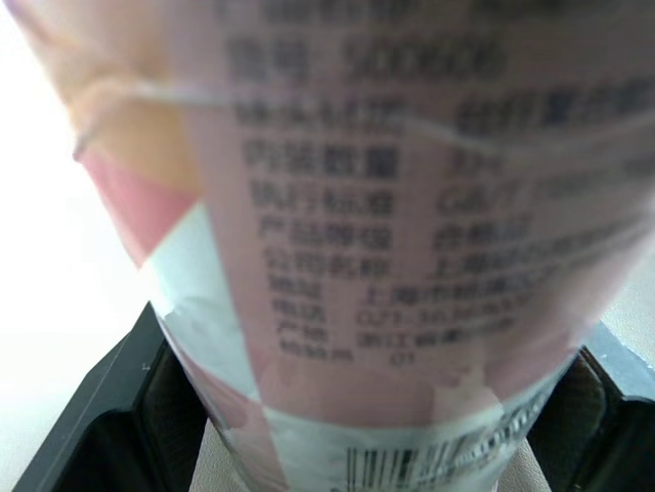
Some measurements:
Which sits further from the lens, the tube near (x=408, y=256) or point (x=496, y=470)?
A) the tube near (x=408, y=256) B) point (x=496, y=470)
=> B) point (x=496, y=470)
Which sits further from the lens, point (x=157, y=477) or point (x=411, y=33)?
A) point (x=411, y=33) B) point (x=157, y=477)
=> B) point (x=157, y=477)
Which sits further from the lens, point (x=624, y=455) or point (x=262, y=40)?
A) point (x=624, y=455) B) point (x=262, y=40)
=> A) point (x=624, y=455)
Compute the norm of the vector from point (x=346, y=281) to the tube near (x=408, y=256).
=> 0.8 centimeters
i need the depth for point (x=267, y=116)
A) 3.9 centimeters B) 7.4 centimeters
=> A) 3.9 centimeters
Need depth of point (x=346, y=281) from the camera.
A) 4.5 centimeters B) 6.6 centimeters
=> A) 4.5 centimeters
How far is point (x=157, y=477) to point (x=262, y=40)?
A) 9.2 centimeters B) 6.5 centimeters
=> B) 6.5 centimeters
How long would a straight line from point (x=267, y=116) to point (x=496, y=470) be?
A) 6.7 centimeters B) 3.4 centimeters
=> A) 6.7 centimeters
